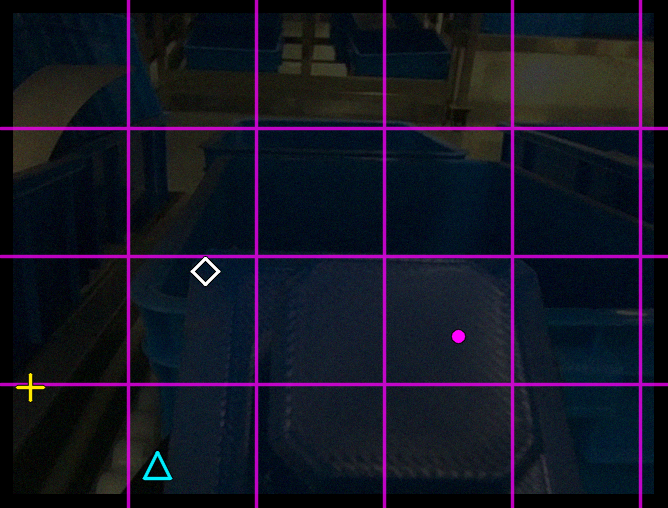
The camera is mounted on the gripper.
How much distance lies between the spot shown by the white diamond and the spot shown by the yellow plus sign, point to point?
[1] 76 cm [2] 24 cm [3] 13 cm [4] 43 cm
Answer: [4] 43 cm
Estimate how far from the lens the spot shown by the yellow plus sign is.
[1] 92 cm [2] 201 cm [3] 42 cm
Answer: [3] 42 cm
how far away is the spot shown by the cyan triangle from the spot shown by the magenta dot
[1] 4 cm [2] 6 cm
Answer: [1] 4 cm
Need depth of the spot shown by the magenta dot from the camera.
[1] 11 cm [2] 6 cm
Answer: [2] 6 cm
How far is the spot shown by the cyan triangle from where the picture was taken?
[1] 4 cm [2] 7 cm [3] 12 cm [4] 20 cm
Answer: [2] 7 cm
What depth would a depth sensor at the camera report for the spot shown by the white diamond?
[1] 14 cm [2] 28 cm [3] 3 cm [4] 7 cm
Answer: [4] 7 cm
